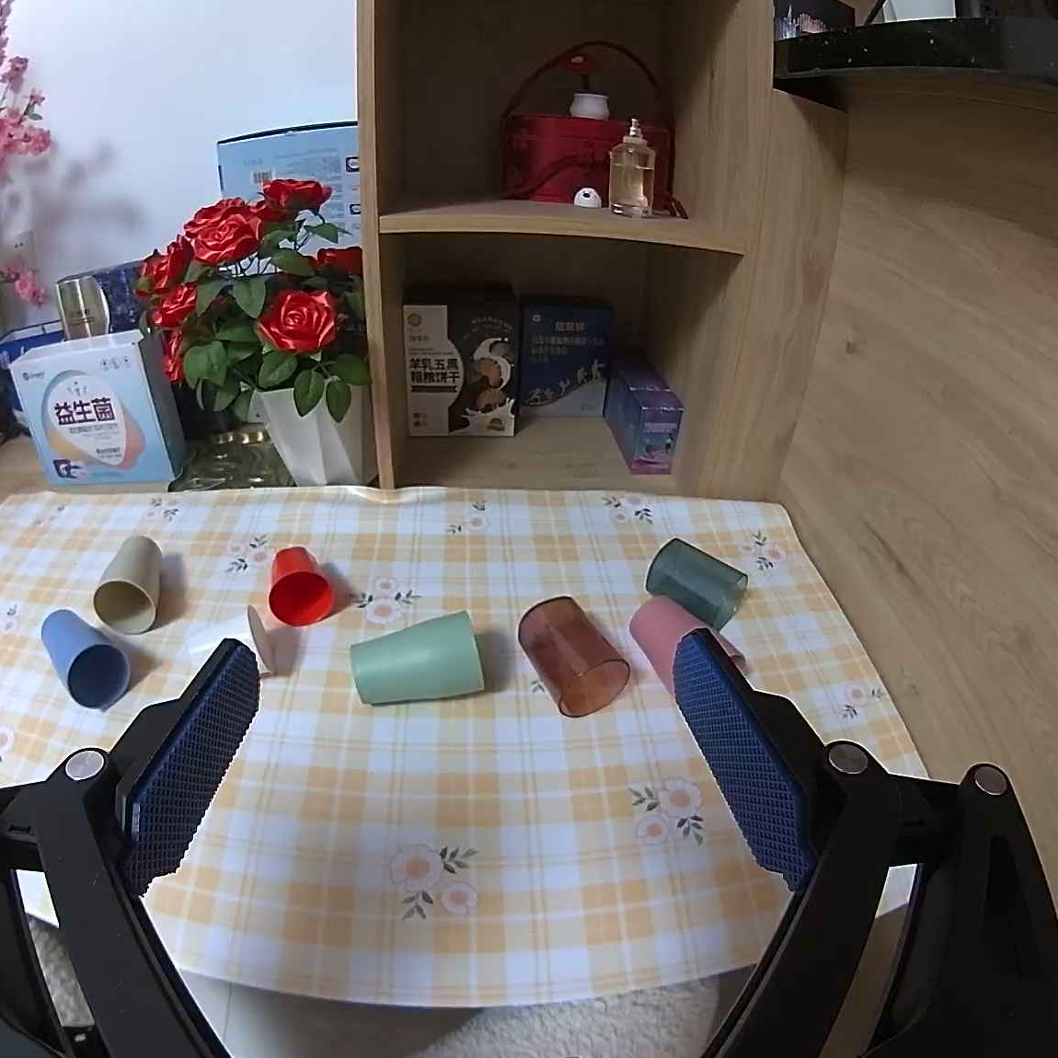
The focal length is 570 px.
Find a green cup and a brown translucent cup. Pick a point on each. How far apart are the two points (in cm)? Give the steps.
Green cup: at (421, 662), depth ≈ 44.9 cm
Brown translucent cup: at (580, 666), depth ≈ 43.1 cm
Difference in the image plane ≈ 12.6 cm
Depth difference = 44.9 - 43.1 = 1.8 cm
Total distance = √(difference in the image plane² + depth difference²) = √(12.6² + 1.8²) = 12.7 cm
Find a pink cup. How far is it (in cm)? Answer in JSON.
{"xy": [661, 621], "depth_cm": 48.6}
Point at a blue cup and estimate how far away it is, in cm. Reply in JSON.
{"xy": [94, 687], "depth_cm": 44.6}
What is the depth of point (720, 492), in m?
0.731
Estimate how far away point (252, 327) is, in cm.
56.8
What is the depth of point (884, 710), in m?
0.429
